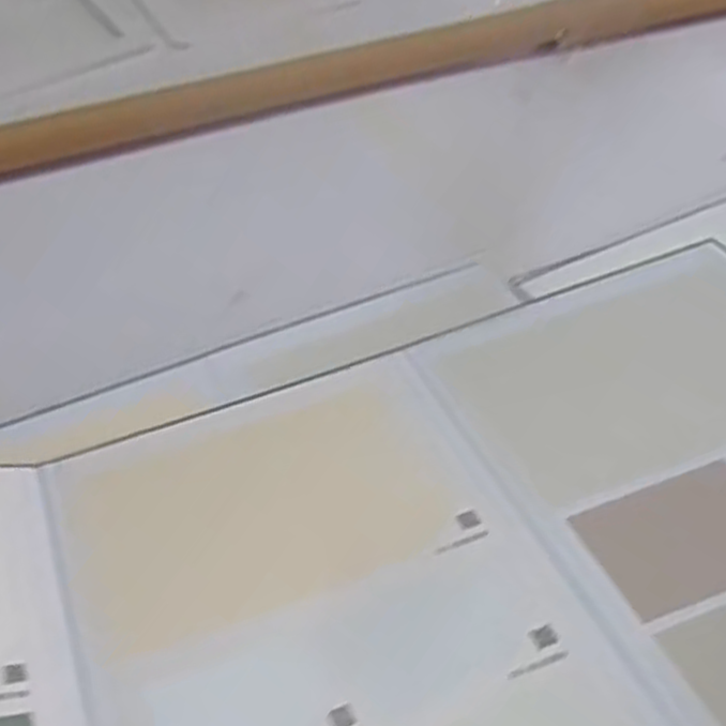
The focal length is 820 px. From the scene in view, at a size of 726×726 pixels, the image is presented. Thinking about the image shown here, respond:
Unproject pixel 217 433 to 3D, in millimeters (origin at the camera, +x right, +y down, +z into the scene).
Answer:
(-104, 51, 572)

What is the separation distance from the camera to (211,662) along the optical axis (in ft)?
1.448

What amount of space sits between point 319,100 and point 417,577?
25.17 inches

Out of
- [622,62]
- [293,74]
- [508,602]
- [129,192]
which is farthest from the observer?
[622,62]

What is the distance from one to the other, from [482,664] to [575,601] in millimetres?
67

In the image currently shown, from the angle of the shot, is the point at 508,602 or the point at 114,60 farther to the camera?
the point at 114,60

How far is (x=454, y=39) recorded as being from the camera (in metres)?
1.037

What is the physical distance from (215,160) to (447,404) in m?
0.451

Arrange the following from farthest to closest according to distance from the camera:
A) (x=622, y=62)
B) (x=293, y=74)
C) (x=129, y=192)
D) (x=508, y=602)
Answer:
(x=622, y=62)
(x=293, y=74)
(x=129, y=192)
(x=508, y=602)

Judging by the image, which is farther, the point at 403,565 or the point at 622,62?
the point at 622,62

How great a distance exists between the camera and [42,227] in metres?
0.808

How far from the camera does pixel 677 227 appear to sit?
84.3 cm

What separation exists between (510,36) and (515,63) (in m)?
0.042

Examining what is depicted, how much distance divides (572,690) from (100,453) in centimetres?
35.4

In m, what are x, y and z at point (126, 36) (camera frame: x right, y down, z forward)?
(-0.281, -0.377, 1.002)

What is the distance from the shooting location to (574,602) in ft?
1.510

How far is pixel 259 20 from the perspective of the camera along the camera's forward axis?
1.085 meters

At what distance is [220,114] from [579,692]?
27.90 inches

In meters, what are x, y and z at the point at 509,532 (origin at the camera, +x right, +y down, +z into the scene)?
(0.088, 0.105, 0.500)

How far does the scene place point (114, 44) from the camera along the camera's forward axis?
98.4 centimetres

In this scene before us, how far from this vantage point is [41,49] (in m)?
0.963

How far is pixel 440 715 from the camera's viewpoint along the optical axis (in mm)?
415
